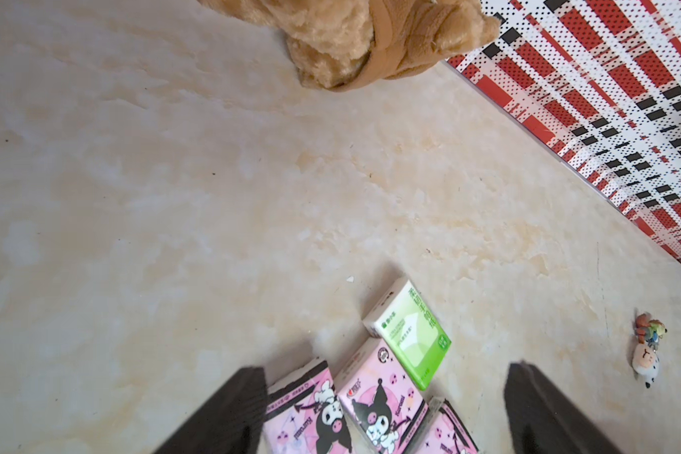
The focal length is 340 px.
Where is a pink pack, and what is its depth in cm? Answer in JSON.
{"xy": [381, 398], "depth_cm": 26.5}
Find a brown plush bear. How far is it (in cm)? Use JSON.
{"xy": [371, 22], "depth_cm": 26.9}
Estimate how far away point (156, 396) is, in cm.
21.2
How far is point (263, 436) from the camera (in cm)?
23.3
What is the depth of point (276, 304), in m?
0.266
